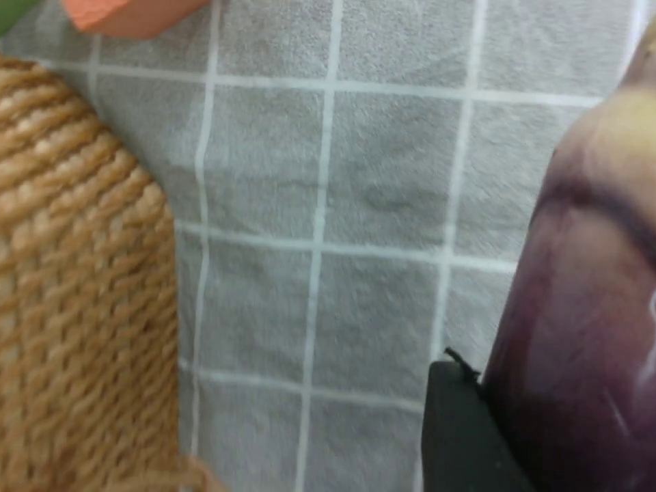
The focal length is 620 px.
**Question:** So how far is the spot at <461, 379> from the long purple eggplant at <614, 274>? Roughly is fine.
**Answer:** 3cm

**Question:** Estimate the camera's range to the spot at <461, 379>. Roughly is fine.
**Answer:** 10cm

**Question:** Camera distance of the spot at <523, 55>? Roughly is fine.
**Answer:** 17cm

